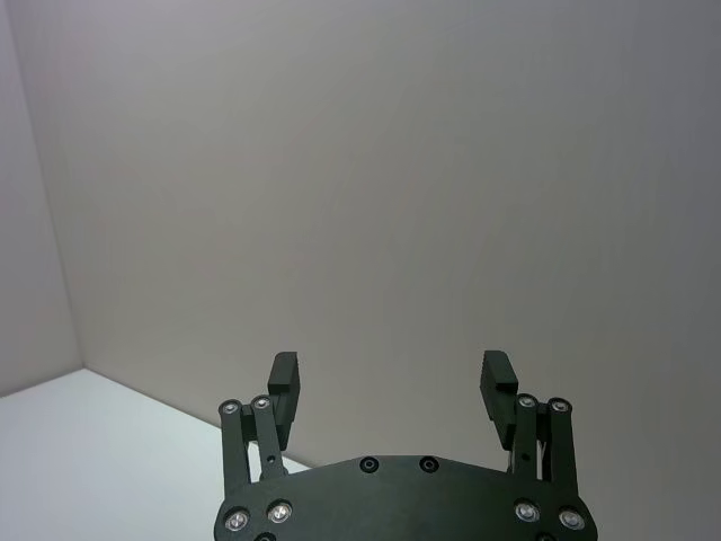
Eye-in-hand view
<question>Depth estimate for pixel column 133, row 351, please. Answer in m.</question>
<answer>0.695 m</answer>
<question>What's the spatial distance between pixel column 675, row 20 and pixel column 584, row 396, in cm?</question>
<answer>22.7 cm</answer>
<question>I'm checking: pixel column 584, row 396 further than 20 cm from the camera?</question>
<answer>yes</answer>
